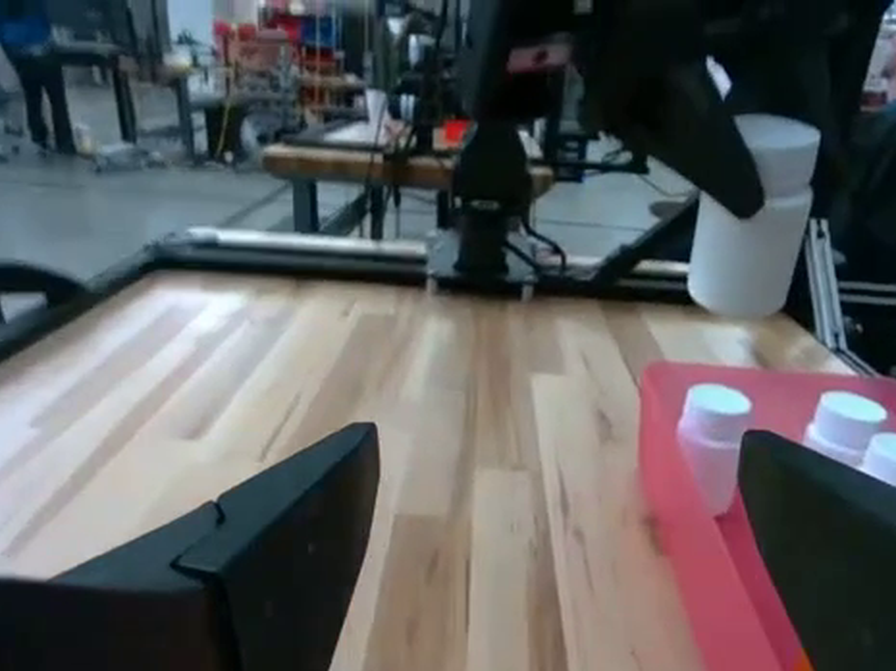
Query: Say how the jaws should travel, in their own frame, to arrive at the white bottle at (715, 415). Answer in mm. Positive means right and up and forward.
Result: 102, -96, 220
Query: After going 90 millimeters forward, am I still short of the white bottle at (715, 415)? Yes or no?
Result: Yes
